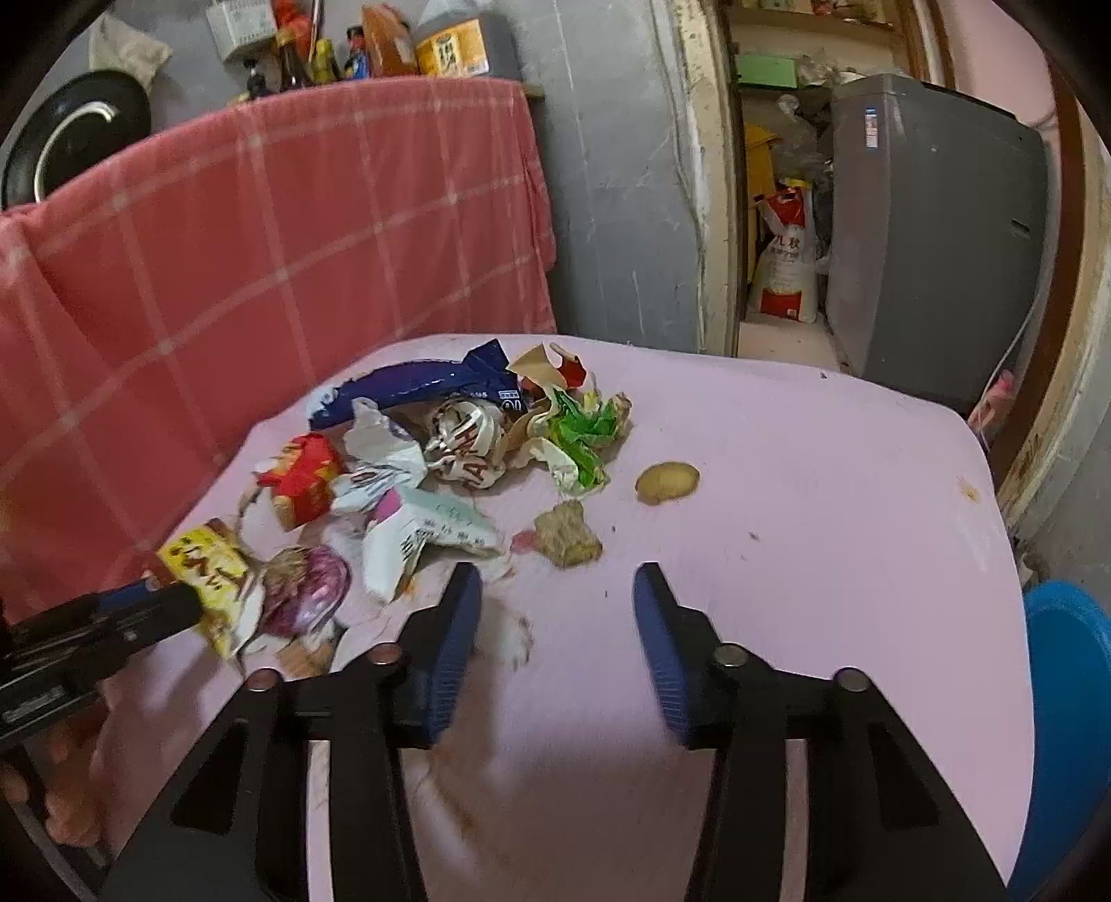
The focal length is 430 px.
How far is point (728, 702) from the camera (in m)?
0.066
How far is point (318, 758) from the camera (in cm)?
9.3
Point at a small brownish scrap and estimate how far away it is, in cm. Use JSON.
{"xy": [564, 540], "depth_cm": 15.2}
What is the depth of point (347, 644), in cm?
12.8
